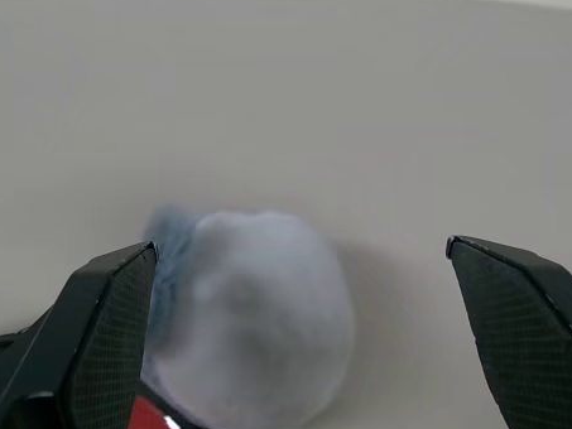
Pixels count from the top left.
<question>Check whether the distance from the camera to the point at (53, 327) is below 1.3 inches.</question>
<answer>Nope.</answer>
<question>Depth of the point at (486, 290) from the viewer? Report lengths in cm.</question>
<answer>9.4 centimeters.</answer>
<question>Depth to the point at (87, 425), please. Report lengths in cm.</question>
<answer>6.4 centimeters.</answer>
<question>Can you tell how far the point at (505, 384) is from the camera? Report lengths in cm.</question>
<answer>8.6 centimeters.</answer>
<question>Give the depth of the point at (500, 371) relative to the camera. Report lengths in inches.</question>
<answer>3.5 inches.</answer>
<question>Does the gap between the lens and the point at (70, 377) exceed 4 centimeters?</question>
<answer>Yep.</answer>
